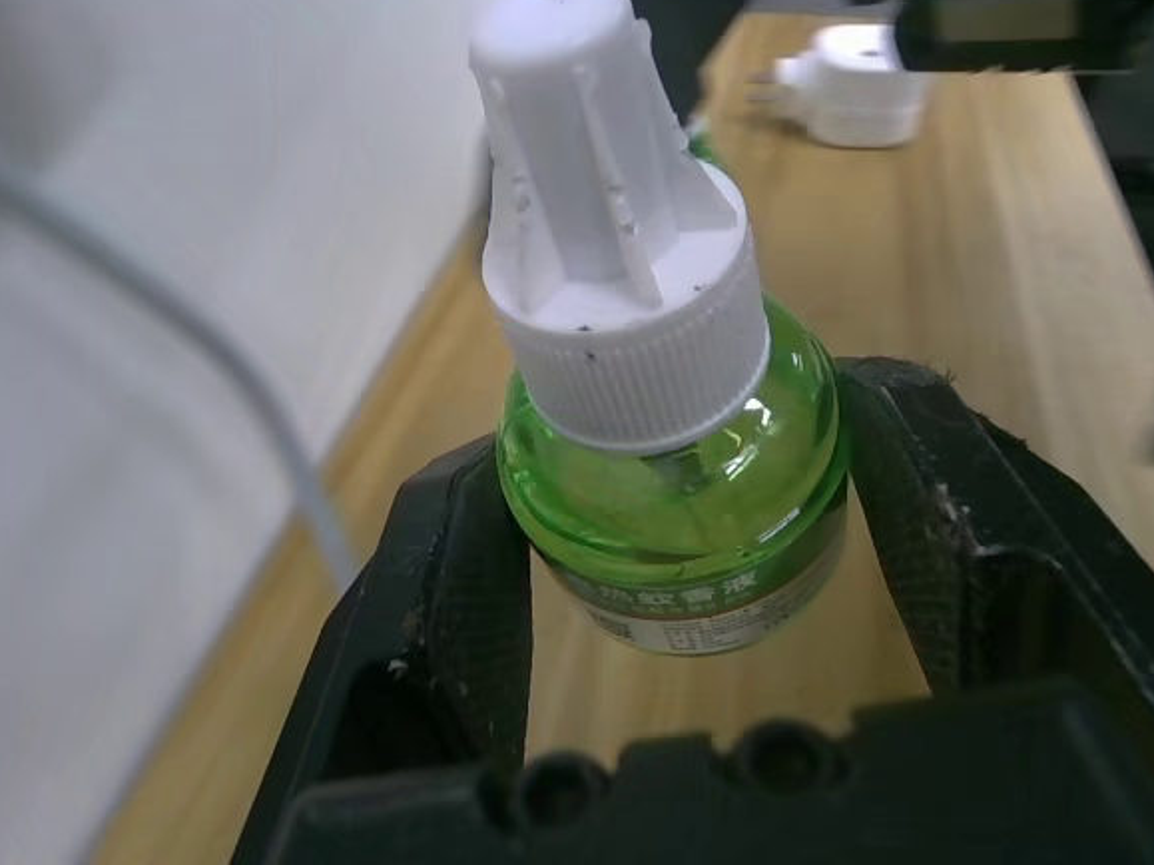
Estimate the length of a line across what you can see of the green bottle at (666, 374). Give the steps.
True size: about 6.6 cm
Edge pixels: (640, 21), (688, 651)
Apparent size = sqrt((688 - 640)^2 + (651 - 21)^2) = 632 px
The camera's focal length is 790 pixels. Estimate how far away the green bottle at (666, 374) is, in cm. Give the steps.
Depth = focal length * true size / apparent size = 790 * 6.6 / 632 = 8.2 cm
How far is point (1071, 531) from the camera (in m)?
0.064
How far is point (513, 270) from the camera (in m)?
0.072
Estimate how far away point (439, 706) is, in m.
0.066
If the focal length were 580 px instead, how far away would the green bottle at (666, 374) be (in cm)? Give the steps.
Depth = focal length * true size / apparent size = 580 * 6.6 / 632 = 6.1 cm
